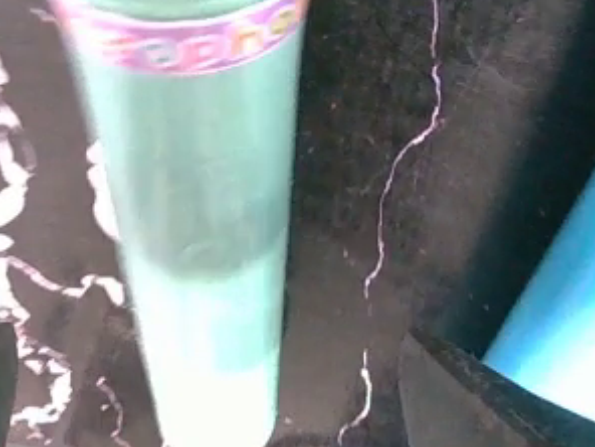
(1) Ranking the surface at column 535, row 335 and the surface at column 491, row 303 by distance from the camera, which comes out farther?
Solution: surface at column 491, row 303
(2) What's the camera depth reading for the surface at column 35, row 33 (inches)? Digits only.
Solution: 5.8
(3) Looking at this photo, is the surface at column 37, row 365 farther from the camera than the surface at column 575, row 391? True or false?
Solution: true
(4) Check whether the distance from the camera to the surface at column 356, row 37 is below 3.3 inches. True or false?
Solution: false
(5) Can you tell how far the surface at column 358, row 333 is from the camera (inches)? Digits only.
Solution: 8.1
